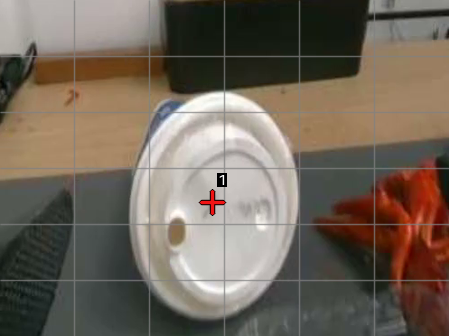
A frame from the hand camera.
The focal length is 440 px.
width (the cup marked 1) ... 8.7 centimeters
